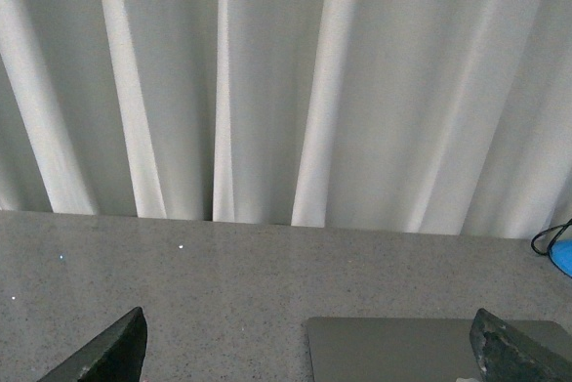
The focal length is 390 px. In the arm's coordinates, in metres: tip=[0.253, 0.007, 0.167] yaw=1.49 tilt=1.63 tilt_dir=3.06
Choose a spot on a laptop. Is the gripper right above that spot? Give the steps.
Laptop: pixel (396, 380)
Where the gripper would land: below the image
Error right in the image ≈ 0.126 m
Error up in the image ≈ 0.203 m
Image right, in the arm's axes = (cos(yaw), sin(yaw)) = (cos(1.49), sin(1.49)) = (0.081, 0.997)
Image up, in the arm's axes = (-sin(yaw), cos(yaw)) = (-0.997, 0.081)
Move = error right · image right + error up · image up = 0.126 · (0.081, 0.997) + 0.203 · (-0.997, 0.081) = (-0.192, 0.142) m
New position = tip + move = (0.253, 0.007) + (-0.192, 0.142) = (0.061, 0.149) m
Length of the move = √((-0.192)² + 0.142²) = 0.239 m
Lined up (within 0.02 m)? 0.239 ≥ 0.02, so no
